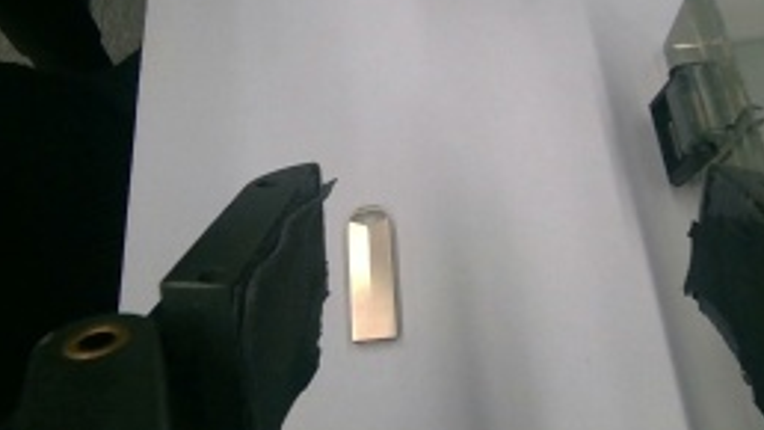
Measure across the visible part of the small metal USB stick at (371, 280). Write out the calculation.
Physical span ≈ 3.8 cm
Edges: (368, 206), (375, 339)
Span in pixels = √((375 − 368)² + (339 − 206)²) = 133 px
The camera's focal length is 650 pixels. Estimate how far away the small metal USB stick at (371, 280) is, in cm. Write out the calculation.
Distance = focal length × physical span / span in pixels = 650 × 3.8 / 133 = 18.6 cm
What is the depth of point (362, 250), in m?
0.18
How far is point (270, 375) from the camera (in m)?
0.08
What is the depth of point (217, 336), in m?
0.07
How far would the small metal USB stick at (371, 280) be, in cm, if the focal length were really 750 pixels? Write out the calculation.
Distance = focal length × physical span / span in pixels = 750 × 3.8 / 133 = 21.4 cm
